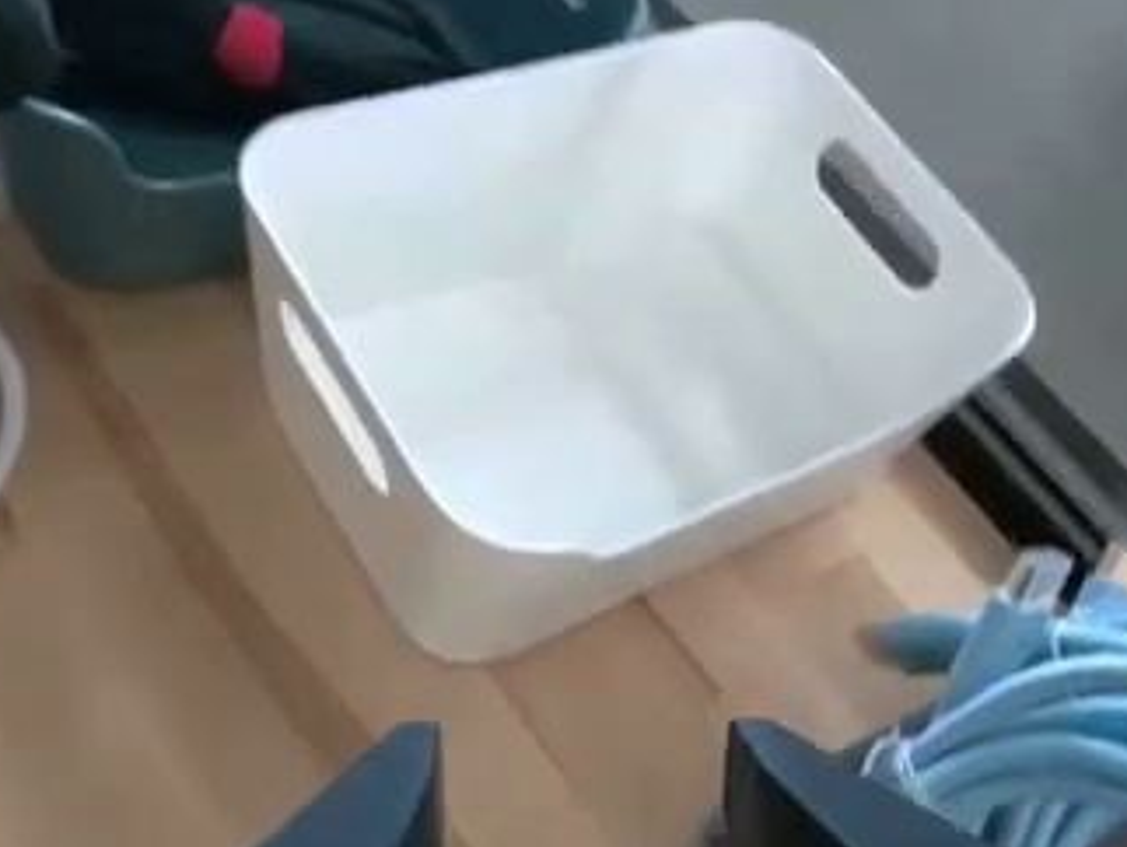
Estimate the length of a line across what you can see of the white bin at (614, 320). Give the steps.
Physical span ≈ 20.8 cm
Edges: (284, 435), (922, 165)
Span in pixels = √((922 − 284)² + (435 − 165)²) = 693 px
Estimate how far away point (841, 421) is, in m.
0.39
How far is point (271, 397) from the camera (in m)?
0.34
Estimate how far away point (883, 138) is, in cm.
34.6
